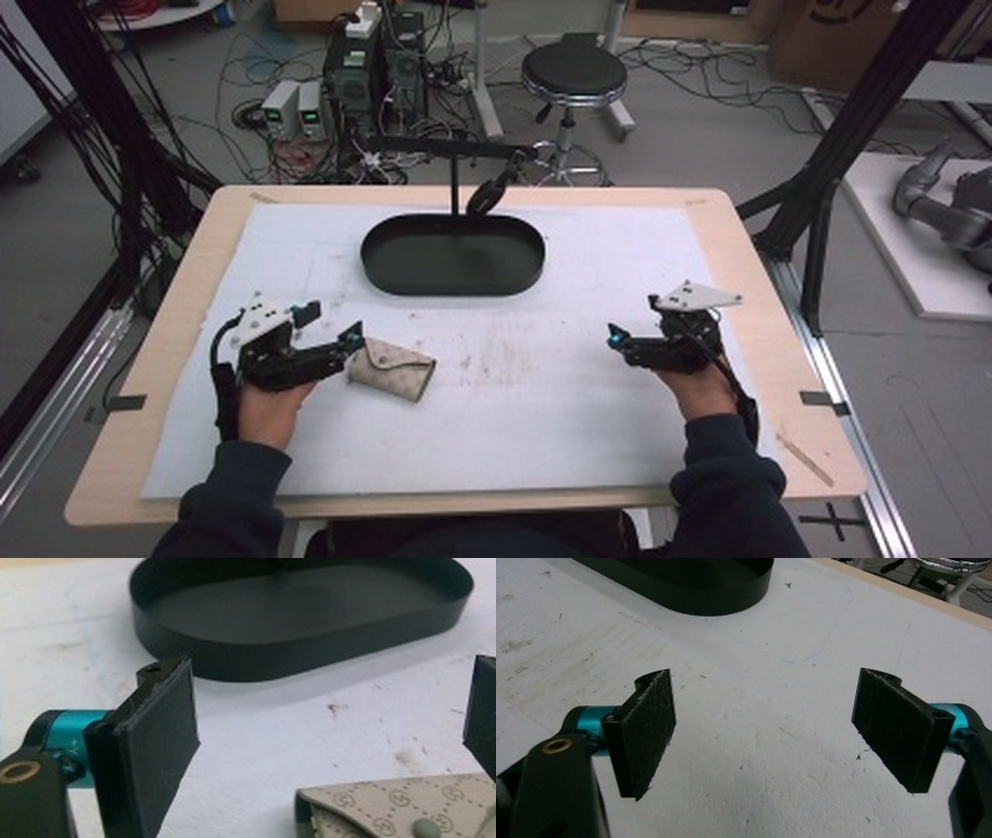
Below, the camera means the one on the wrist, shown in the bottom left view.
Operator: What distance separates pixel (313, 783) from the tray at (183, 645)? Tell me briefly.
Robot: From pixel (313, 783) to the tray at (183, 645) it is 4.5 inches.
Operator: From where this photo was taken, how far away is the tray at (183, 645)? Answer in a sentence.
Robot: Judging by eye, the tray at (183, 645) is 9.7 inches from the camera.
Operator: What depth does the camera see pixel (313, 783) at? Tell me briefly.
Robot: The picture puts pixel (313, 783) at a depth of 7.9 inches.
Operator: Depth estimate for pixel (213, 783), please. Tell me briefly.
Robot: The z-distance from the camera to pixel (213, 783) is 7.9 inches.
